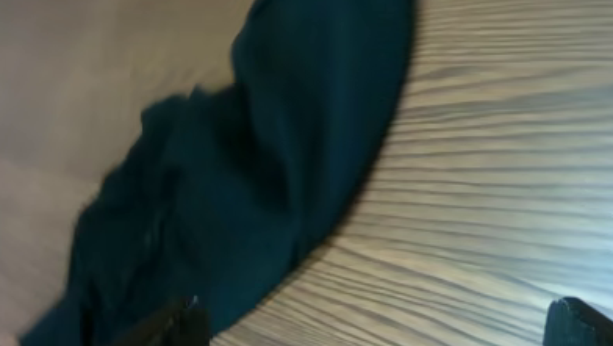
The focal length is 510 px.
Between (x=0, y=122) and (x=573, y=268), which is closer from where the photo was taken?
(x=573, y=268)

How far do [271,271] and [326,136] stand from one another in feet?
0.307

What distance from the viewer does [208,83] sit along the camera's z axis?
464 mm

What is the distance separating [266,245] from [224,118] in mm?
96

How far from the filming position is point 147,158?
0.440 m

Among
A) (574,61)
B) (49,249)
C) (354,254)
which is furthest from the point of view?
(49,249)

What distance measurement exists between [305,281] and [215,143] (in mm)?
112

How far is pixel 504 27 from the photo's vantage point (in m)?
0.295

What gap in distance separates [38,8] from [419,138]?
664 mm

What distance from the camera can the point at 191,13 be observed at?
0.512 meters

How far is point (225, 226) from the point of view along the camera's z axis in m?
0.355

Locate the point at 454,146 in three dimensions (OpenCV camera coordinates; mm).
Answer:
(90, -16, 298)

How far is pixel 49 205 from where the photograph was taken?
578 millimetres

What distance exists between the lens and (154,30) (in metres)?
0.546

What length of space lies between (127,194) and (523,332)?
33.3 cm

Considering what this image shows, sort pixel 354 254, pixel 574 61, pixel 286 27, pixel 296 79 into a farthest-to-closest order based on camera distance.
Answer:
1. pixel 286 27
2. pixel 296 79
3. pixel 354 254
4. pixel 574 61

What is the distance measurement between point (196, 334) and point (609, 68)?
0.253m

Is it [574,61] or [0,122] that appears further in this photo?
[0,122]

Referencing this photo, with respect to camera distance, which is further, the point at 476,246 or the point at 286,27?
the point at 286,27

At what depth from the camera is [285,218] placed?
1.069 ft

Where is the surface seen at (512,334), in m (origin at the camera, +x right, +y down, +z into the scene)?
(0.105, 0.083, 0.253)

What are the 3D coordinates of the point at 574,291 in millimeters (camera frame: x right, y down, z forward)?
(132, 59, 238)

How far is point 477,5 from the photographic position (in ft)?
1.019
